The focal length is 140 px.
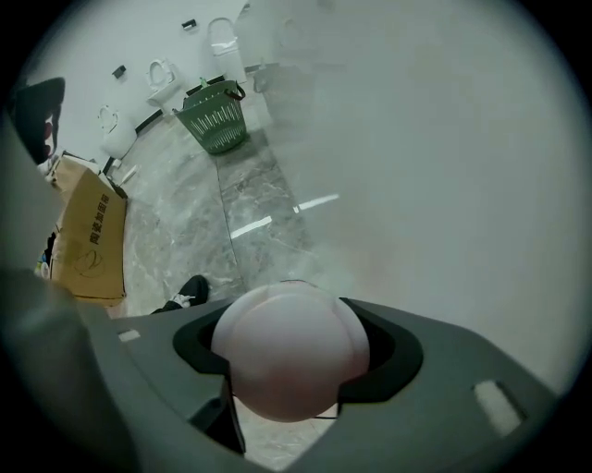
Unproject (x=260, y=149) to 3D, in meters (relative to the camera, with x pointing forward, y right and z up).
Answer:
(0.652, -0.186, 0.429)

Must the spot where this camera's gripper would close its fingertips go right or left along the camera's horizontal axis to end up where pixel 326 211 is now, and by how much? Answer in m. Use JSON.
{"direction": "right", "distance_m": 0.103}

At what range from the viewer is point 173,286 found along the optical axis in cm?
47.0

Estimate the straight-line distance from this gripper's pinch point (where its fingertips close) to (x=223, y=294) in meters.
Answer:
0.47

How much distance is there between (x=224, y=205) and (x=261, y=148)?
0.36 metres

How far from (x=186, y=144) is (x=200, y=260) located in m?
0.89

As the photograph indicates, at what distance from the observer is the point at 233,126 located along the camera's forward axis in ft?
1.91

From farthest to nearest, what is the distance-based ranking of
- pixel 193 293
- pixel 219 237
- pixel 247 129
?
pixel 247 129, pixel 219 237, pixel 193 293

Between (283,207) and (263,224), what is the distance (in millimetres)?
102

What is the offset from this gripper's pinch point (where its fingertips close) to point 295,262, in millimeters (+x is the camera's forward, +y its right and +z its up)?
(368, 4, -55)

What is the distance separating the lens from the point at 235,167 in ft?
2.06

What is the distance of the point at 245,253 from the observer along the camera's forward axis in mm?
497

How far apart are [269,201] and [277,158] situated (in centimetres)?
23.5

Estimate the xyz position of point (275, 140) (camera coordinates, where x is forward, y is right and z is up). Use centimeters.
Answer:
(63.8, -10.8, 46.6)

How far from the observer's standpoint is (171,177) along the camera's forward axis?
0.66 meters

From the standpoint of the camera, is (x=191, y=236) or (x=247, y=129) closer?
(x=191, y=236)

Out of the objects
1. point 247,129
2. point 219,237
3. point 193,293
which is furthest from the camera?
point 247,129

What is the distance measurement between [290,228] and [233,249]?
234 millimetres

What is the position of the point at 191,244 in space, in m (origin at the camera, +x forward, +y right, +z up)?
(0.522, -0.458, -0.056)

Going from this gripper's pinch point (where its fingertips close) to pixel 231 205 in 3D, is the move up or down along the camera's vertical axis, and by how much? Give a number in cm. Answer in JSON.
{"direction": "up", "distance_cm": 16.5}

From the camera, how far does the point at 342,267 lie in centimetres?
41.9

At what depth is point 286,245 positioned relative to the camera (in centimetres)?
49.5

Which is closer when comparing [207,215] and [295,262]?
[295,262]

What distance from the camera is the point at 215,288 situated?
464 millimetres

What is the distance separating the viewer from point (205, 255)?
19.85 inches

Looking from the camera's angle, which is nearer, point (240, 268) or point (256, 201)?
point (240, 268)

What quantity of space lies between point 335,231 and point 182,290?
23.23 inches
